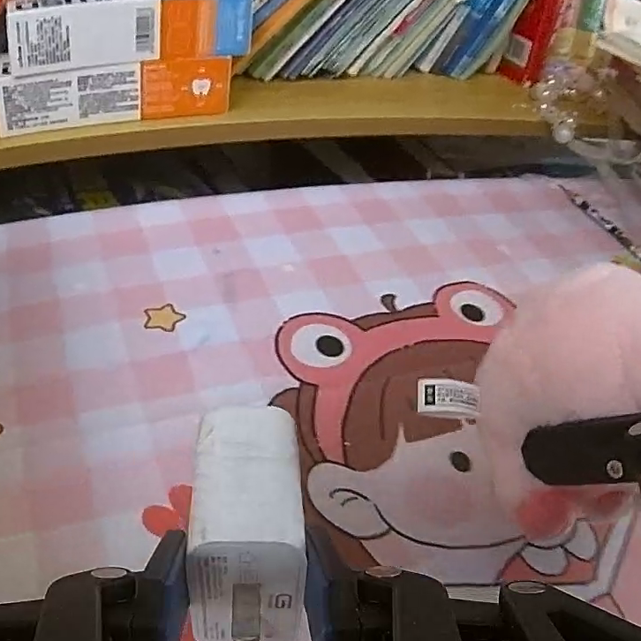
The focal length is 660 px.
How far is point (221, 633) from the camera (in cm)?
13.6
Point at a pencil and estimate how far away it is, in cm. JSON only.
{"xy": [585, 207], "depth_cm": 44.0}
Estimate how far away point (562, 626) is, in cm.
8.2
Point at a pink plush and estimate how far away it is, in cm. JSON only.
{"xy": [595, 343], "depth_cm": 16.9}
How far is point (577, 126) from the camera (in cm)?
45.9
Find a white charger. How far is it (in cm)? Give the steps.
Location: (247, 566)
Endpoints: (188, 538), (304, 538)
Apparent size = 304 − 188 = 116 px
True size ≈ 2.4 cm
Distance from the camera = focal length × true size / apparent size = 660 × 2.4 / 116 = 13.7 cm
